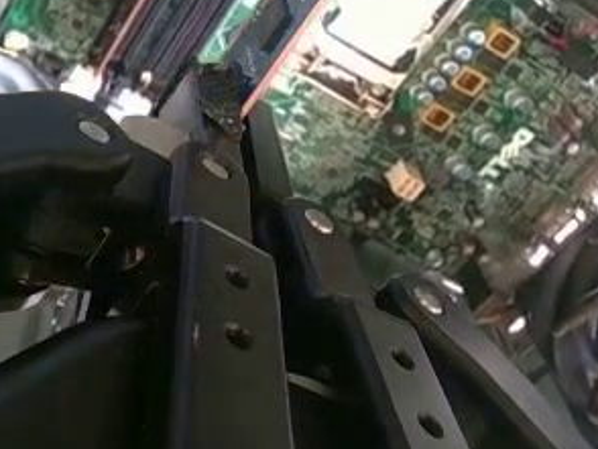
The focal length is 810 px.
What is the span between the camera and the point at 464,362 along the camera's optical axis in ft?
0.369

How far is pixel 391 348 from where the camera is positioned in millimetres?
99

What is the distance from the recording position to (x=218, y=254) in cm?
9.6

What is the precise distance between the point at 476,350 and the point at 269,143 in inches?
2.13

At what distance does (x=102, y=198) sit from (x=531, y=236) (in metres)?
0.296

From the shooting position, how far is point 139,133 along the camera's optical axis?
0.418ft

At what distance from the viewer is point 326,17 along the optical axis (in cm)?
29.3

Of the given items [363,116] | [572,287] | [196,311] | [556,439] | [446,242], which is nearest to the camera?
[196,311]

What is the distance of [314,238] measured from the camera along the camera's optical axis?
12.3 centimetres

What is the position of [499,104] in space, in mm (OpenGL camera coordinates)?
(79, 48, -332)

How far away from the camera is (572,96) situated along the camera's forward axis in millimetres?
334

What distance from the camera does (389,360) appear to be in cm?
9.5

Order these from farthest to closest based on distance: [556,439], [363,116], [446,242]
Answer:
[446,242] > [363,116] > [556,439]

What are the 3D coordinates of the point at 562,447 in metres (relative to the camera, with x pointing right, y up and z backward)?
(0.031, -0.026, -0.102)

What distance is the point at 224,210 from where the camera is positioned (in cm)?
11.2

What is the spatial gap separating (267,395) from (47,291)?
0.137ft

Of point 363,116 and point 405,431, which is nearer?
point 405,431

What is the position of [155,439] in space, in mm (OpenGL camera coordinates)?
(-12, -19, -70)

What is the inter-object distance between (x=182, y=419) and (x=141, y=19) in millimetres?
234

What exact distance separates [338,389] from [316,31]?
0.220 metres

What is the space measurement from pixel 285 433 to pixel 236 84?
93mm

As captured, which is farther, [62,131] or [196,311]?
[62,131]
